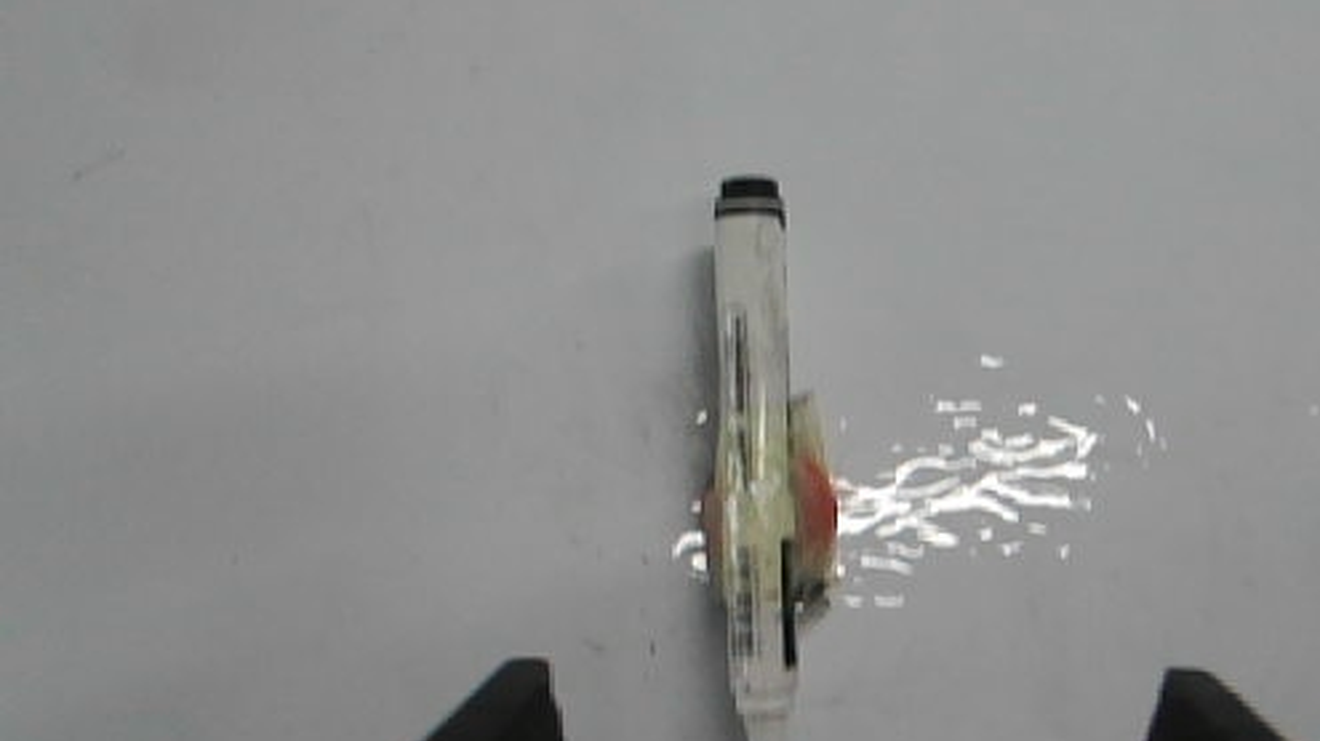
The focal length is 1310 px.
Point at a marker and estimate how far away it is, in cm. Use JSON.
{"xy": [756, 465], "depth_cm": 27.0}
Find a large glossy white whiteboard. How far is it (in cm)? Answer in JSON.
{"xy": [1134, 102], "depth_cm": 31.2}
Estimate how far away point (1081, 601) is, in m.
0.31
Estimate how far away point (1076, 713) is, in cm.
30.7
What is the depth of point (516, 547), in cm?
28.5
